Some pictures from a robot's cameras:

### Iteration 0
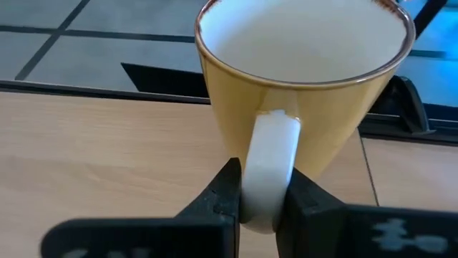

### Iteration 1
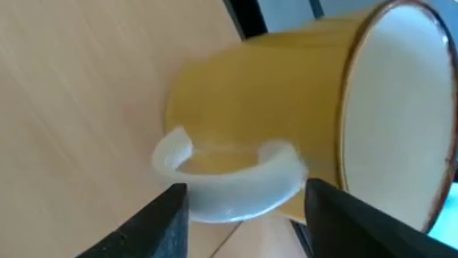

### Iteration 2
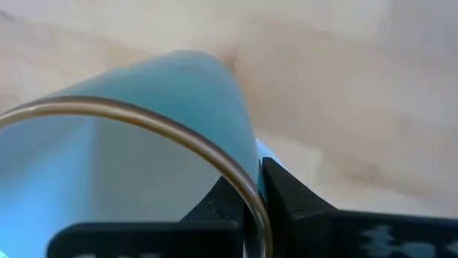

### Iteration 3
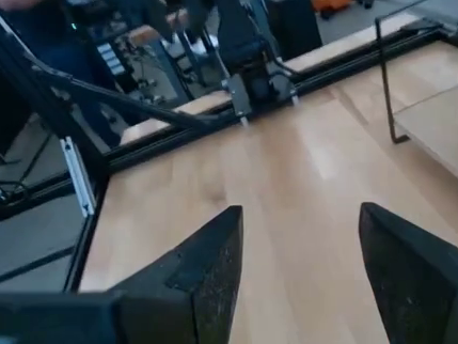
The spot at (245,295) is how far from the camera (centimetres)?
about 38.7 cm
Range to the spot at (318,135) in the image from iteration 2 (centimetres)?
about 21.2 cm
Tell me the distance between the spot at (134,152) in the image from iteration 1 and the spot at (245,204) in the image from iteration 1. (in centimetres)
about 10.5 cm
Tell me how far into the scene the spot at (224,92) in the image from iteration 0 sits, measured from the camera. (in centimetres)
about 10.0 cm
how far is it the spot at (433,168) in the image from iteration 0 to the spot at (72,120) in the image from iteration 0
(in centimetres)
about 36.6 cm
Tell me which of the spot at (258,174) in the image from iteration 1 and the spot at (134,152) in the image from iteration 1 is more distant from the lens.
the spot at (134,152) in the image from iteration 1
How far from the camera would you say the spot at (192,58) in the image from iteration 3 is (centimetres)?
about 317.0 cm
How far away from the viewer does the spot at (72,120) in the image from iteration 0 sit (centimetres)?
about 22.1 cm
